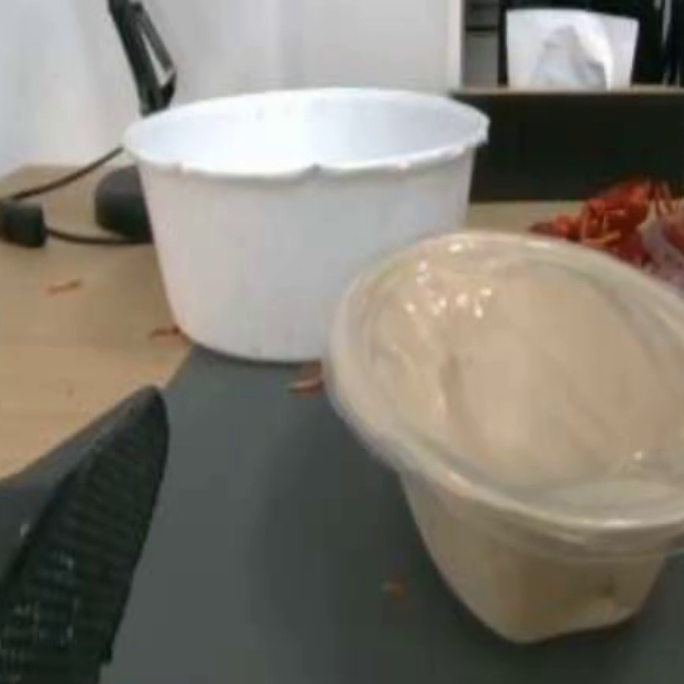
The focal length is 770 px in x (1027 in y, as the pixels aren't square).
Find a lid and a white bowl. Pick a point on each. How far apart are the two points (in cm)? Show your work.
Lid: at (559, 386), depth: about 29.9 cm
White bowl: at (276, 190), depth: about 38.6 cm
Gap across the image: about 14.3 cm
Depth gap = 38.6 - 29.9 = 8.7 cm
Total distance = sqrt(gap across the image^2 + depth gap^2) = sqrt(14.3^2 + 8.7^2) = 16.7 cm
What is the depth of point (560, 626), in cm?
25.1
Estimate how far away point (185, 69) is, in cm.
81.6
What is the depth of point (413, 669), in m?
0.25
